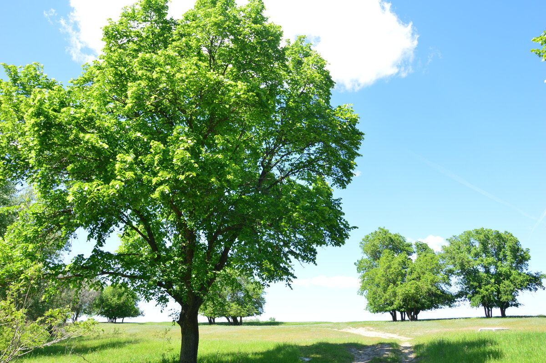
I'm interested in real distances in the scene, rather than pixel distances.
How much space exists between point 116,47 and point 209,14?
5.70 metres

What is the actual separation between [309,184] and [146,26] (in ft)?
44.5

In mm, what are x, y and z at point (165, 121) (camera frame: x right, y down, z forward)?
(-5515, -3080, 16656)

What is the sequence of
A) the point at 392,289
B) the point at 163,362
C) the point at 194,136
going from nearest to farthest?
1. the point at 194,136
2. the point at 163,362
3. the point at 392,289

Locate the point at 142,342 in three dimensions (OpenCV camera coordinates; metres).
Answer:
(-11.86, 14.58, 29.34)

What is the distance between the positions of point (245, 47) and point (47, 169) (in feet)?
37.1

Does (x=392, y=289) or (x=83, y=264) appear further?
(x=392, y=289)

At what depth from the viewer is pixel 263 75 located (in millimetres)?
18312

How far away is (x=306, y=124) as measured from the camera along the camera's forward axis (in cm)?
1817

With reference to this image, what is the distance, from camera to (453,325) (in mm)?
43469

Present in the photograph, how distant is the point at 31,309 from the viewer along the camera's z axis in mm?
28156

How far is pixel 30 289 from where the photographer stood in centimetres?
1473

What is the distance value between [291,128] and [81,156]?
10494mm

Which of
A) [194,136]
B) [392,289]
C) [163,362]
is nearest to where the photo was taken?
[194,136]

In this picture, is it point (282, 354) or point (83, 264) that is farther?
point (282, 354)

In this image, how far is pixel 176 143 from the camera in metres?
14.1

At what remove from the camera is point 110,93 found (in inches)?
631

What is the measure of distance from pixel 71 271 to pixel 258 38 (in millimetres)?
14803

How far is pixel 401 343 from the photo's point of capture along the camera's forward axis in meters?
27.2

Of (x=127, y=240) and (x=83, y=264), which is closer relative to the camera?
(x=83, y=264)

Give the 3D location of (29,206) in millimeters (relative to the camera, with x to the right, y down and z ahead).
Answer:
(-13035, 1327, 17312)

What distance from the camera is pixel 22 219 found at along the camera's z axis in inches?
643

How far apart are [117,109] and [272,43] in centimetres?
908
